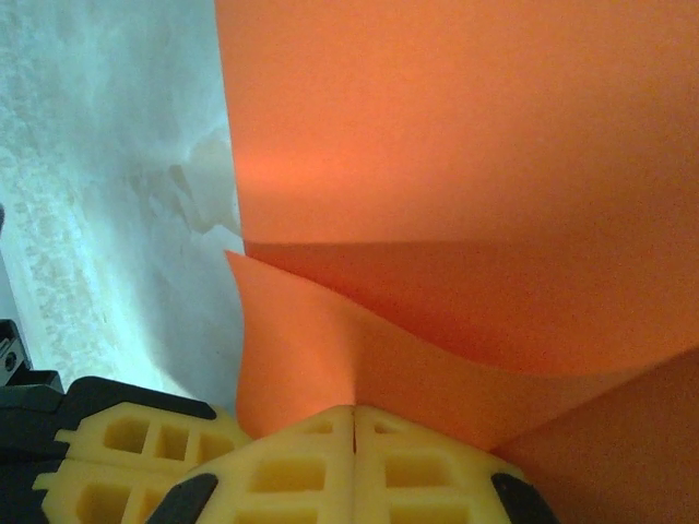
Estimate the extra distance from the camera to pixel (x=165, y=377) compared with pixel (x=355, y=484).
[A] 5.1 cm
[B] 12.4 cm
[C] 8.0 cm
[D] 3.3 cm
-> B
How much more remote from the camera is pixel (x=188, y=468) than pixel (x=451, y=168)?
[A] 4.5 cm
[B] 21.1 cm
[C] 9.7 cm
-> A
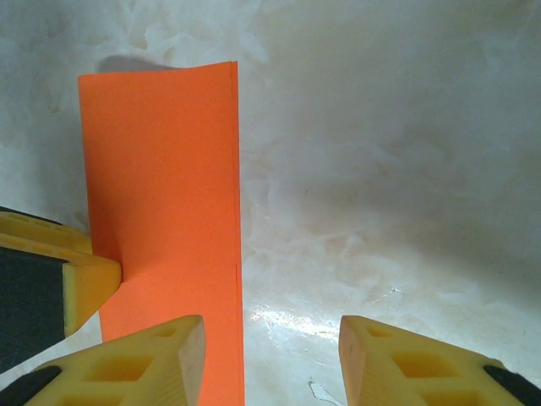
How much more remote from the camera is pixel (x=164, y=83) than pixel (x=381, y=250)?
[A] 2.3 cm
[B] 3.4 cm
-> B
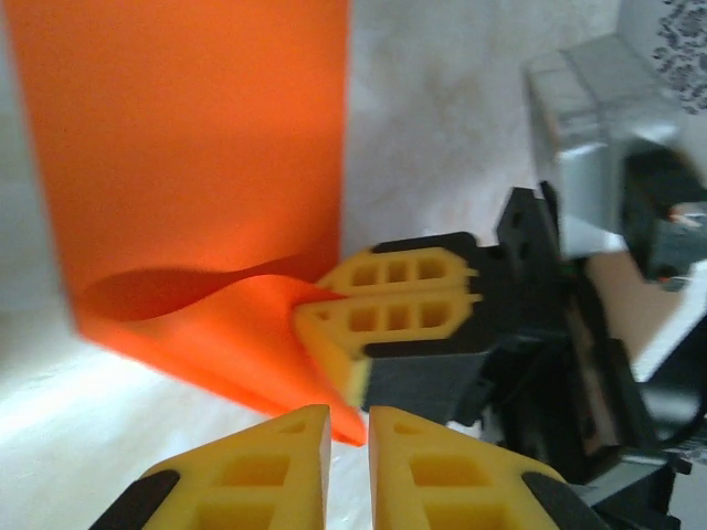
How much more remote from the camera is pixel (x=267, y=281) than pixel (x=175, y=272)?
[A] 3.3 cm
[B] 2.2 cm
-> B
